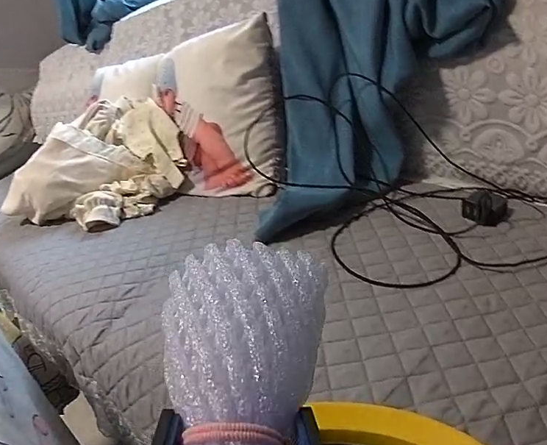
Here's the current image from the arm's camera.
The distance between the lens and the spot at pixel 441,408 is 34.9 cm.
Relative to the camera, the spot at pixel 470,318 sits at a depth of 45.1 cm.
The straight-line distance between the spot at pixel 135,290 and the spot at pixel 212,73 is 49.6 cm.
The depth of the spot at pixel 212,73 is 90.9 cm.
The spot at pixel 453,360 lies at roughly 40.1 cm from the camera.
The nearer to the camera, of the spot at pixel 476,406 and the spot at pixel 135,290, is the spot at pixel 476,406.
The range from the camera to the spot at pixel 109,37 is 153.3 cm.
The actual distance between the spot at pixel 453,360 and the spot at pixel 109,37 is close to 161.3 cm.
